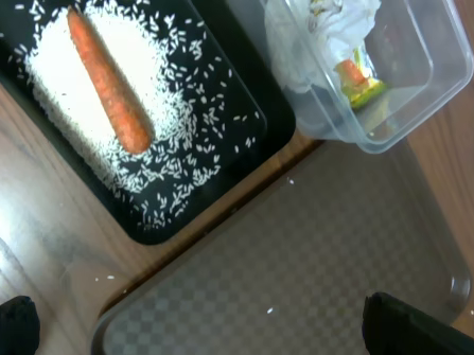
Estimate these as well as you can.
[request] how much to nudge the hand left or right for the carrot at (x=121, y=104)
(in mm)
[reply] 64mm to the left
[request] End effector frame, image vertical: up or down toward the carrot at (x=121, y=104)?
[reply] Up
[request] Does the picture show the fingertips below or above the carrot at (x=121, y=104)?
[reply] Below
